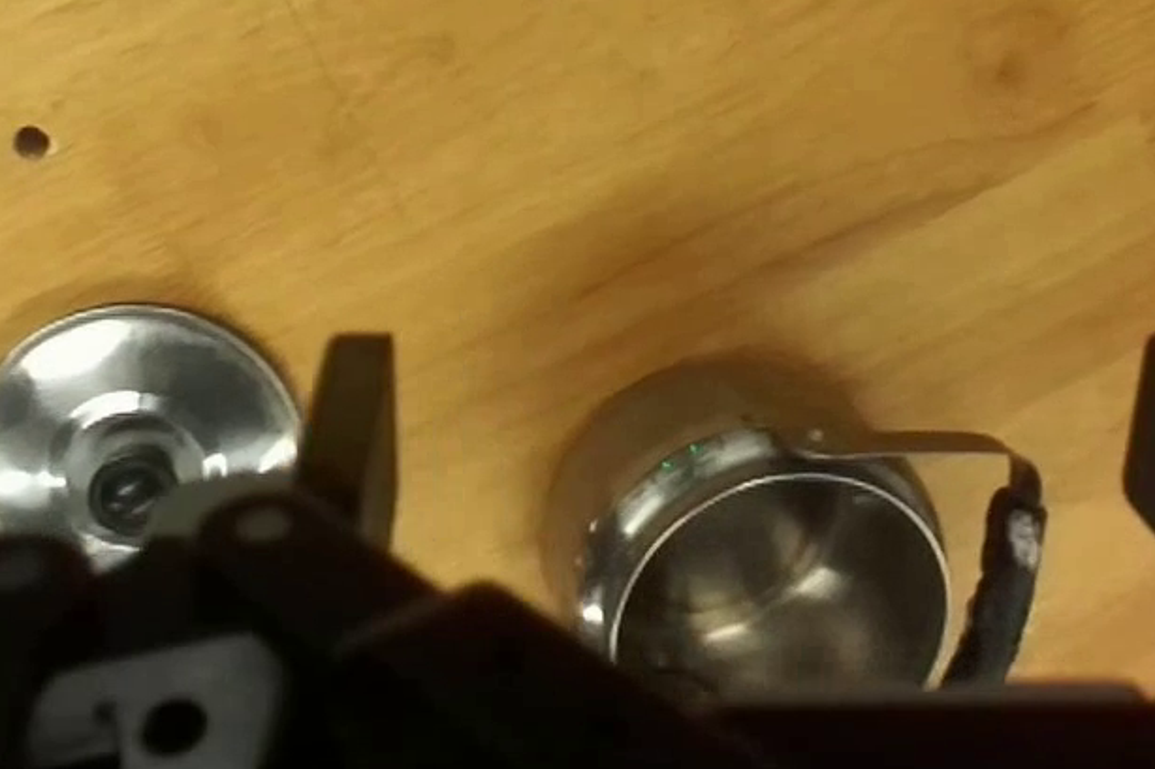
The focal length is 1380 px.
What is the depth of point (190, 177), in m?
0.39
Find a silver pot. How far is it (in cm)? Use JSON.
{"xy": [743, 557], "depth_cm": 44.5}
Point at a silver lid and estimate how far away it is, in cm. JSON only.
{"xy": [134, 401], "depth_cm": 38.9}
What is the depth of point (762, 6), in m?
0.40
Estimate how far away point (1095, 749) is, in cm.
9.1
